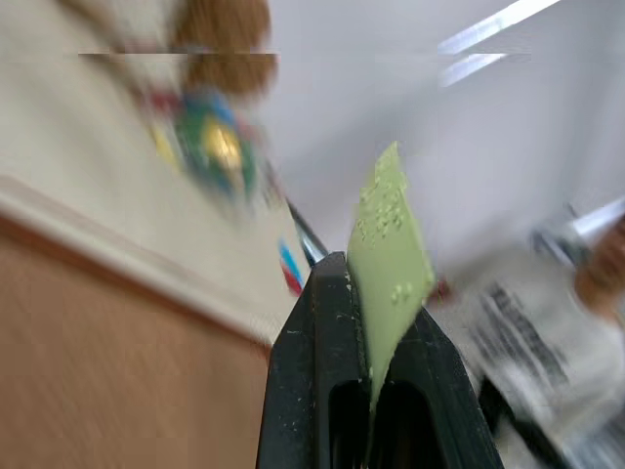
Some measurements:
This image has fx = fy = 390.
| distance camera to the surface at (548, 352) | 931 mm |
| depth diff the surface at (551, 343) - the surface at (358, 247) | 855 mm |
| the surface at (312, 345) z-depth | 64 mm |
| the surface at (559, 307) range from camera | 955 mm |
| the surface at (353, 297) depth | 72 mm |
| distance from camera to the surface at (315, 268) | 80 mm |
| true distance the surface at (312, 345) to the surface at (358, 247) | 23 mm |
| the surface at (315, 268) → the surface at (353, 297) length | 11 mm |
